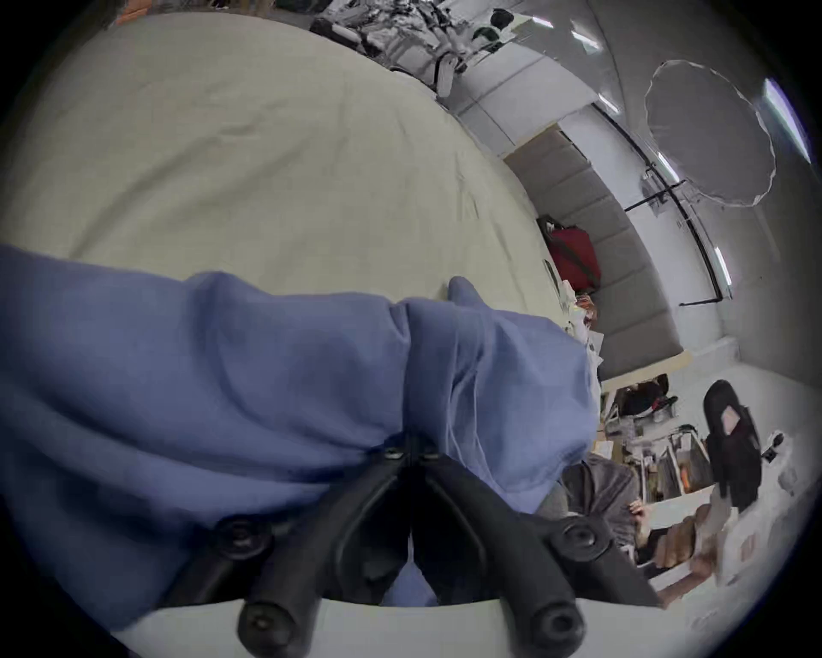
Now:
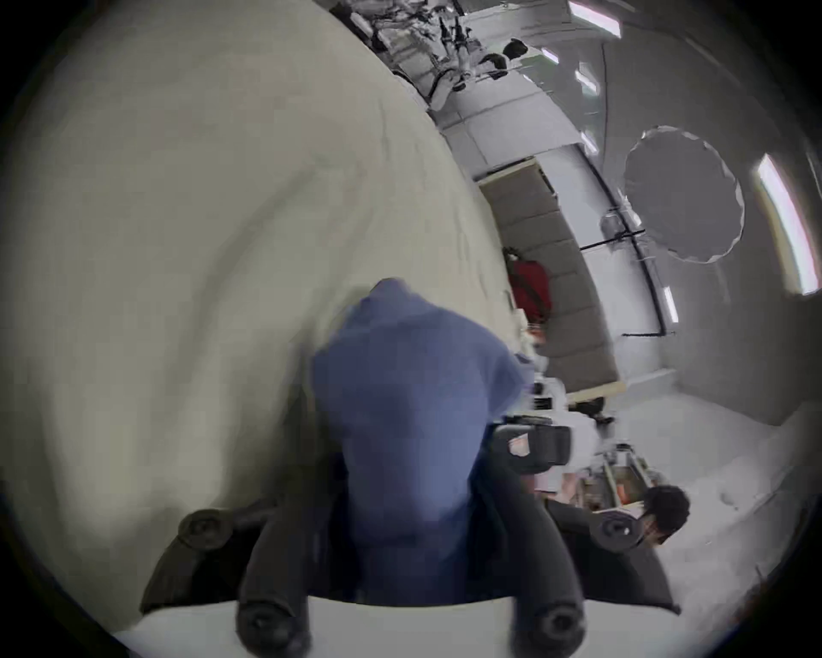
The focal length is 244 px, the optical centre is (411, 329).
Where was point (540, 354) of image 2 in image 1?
[592, 330]
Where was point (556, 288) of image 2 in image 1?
[602, 253]
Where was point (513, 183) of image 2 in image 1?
[537, 148]
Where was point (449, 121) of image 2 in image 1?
[464, 106]
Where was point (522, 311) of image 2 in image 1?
[567, 282]
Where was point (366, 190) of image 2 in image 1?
[289, 149]
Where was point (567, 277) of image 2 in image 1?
[611, 239]
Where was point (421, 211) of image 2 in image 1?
[390, 166]
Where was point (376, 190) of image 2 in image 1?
[308, 148]
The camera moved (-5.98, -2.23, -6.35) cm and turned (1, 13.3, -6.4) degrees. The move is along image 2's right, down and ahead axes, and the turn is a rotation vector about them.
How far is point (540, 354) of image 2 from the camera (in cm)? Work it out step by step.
Same point in image 1: (592, 330)
Lens distortion: too large to triangulate
Estimated depth ≈ 91.3 cm
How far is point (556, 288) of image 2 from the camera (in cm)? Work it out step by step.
Same point in image 1: (602, 253)
Lens distortion: too large to triangulate
Estimated depth ≈ 90.7 cm
